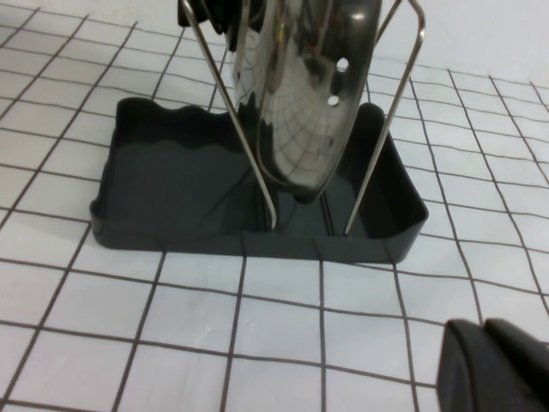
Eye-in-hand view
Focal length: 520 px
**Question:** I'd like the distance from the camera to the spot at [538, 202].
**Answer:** 43.4 centimeters

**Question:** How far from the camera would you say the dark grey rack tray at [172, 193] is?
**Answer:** 36.8 centimeters

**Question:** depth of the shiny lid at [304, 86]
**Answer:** 22.1 centimeters

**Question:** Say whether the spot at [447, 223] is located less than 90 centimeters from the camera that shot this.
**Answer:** yes

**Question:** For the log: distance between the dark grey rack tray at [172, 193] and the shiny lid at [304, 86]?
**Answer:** 17.3 centimeters

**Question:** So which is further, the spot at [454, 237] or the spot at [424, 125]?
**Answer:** the spot at [424, 125]

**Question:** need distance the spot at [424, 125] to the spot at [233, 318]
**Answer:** 29.1 centimeters

